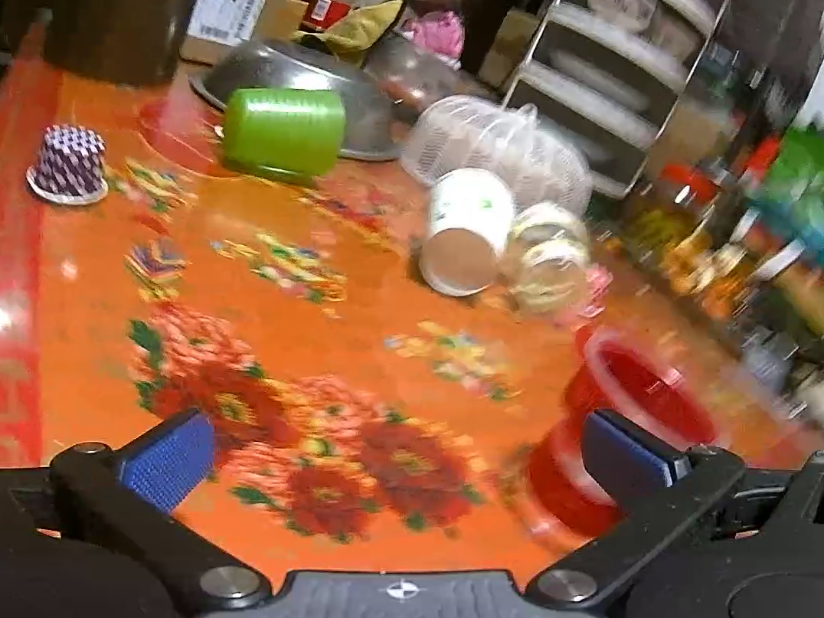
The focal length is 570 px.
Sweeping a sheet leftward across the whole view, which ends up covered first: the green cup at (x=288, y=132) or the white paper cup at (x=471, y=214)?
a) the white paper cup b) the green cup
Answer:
a
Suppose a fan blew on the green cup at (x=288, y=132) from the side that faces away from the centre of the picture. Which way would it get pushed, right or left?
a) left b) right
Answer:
b
